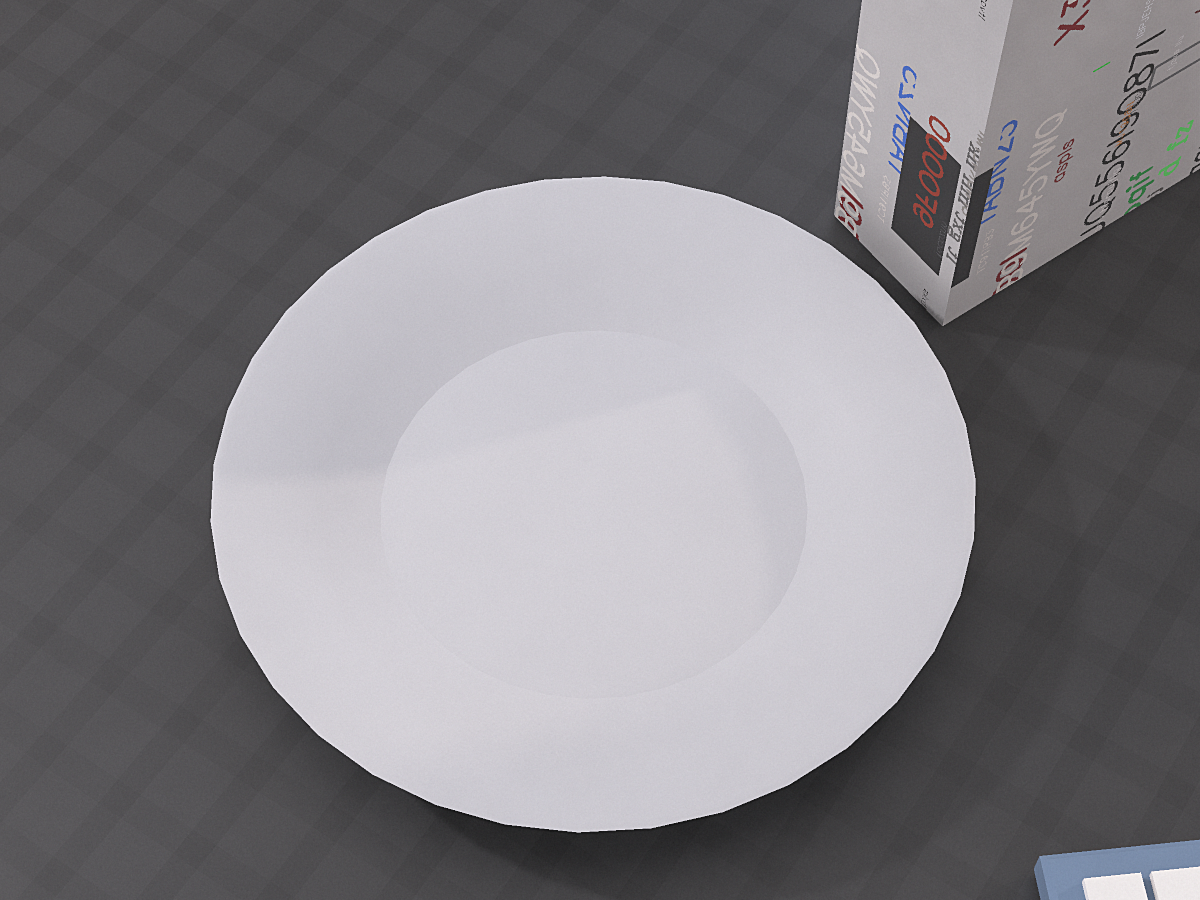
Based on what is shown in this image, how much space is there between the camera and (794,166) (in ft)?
2.392

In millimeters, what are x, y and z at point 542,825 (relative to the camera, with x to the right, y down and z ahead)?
(-16, 104, 574)

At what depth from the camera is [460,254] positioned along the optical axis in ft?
2.260

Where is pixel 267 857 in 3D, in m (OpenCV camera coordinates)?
(-0.096, 0.117, 0.595)

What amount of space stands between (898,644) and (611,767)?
0.092 meters

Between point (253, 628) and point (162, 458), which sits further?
point (162, 458)

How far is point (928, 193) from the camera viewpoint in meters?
0.654

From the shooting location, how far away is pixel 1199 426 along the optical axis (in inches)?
26.34

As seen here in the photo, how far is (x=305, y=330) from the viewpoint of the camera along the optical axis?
0.668m

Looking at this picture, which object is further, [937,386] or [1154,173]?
[1154,173]

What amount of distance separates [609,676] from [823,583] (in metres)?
0.072

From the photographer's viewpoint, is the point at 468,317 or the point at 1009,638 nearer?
the point at 1009,638

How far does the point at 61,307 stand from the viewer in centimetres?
70.1

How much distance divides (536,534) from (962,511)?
13.1 centimetres

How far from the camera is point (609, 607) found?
63.2 centimetres

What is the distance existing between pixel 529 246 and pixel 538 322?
26 mm

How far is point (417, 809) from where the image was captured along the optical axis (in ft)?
1.976

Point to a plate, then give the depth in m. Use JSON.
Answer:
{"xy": [593, 504], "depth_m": 0.652}
